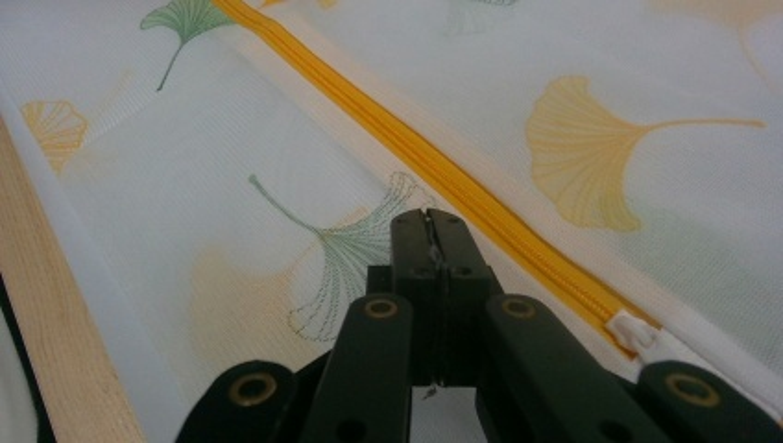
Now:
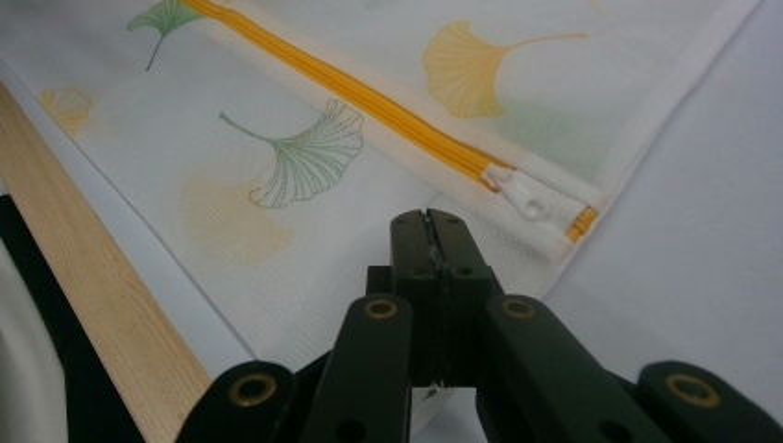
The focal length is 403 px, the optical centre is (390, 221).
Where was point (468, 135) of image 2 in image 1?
[587, 257]
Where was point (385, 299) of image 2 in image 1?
on the gripper
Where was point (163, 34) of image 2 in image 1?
[182, 40]
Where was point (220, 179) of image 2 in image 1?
[242, 267]
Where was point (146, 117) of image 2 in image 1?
[153, 156]
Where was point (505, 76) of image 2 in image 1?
[639, 170]
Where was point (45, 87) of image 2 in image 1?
[33, 96]
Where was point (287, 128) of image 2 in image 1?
[335, 203]
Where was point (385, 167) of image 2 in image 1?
hidden
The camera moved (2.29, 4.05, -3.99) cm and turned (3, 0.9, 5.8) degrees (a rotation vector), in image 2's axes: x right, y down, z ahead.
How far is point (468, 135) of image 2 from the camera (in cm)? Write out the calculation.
Match in image 1: (587, 257)
Lens distortion: small
Without the rotation = (587, 257) rotated by (-3, -0.9, -5.8) degrees = (584, 258)
Shift in y = 258 - 135 = 123 px
Pixels from centre = 258 - 221 = 37 px
Depth = (focal length · move down - pixels from centre · move ahead) / shift = (403 · 4.05 - 37 · (-3.99)) / 123 = (1632.15 - (-147.63)) / 123 = 1779.78 / 123 = 14.5 cm
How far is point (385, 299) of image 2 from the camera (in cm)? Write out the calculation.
Match in image 1: it moves with the camera, so can't triangulate
Depth by eye ≈ 7.1 cm
